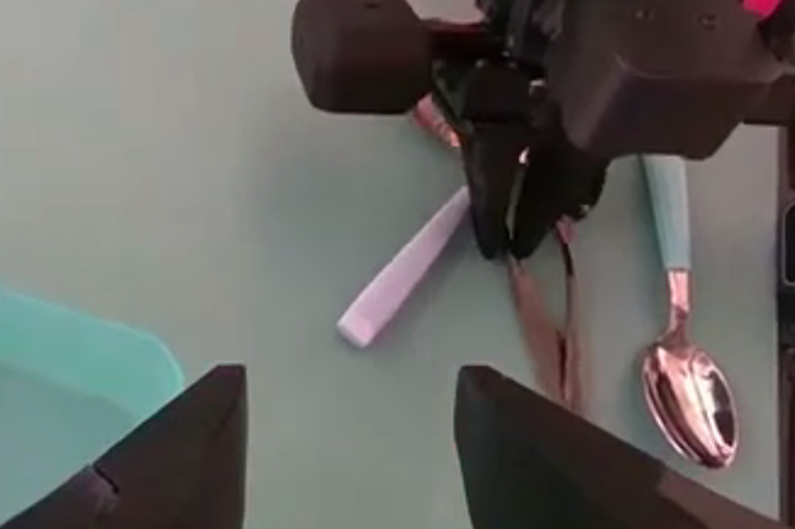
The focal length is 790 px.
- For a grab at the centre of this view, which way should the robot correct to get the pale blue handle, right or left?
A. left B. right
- B
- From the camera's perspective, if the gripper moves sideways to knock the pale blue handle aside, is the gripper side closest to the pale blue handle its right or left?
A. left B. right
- B
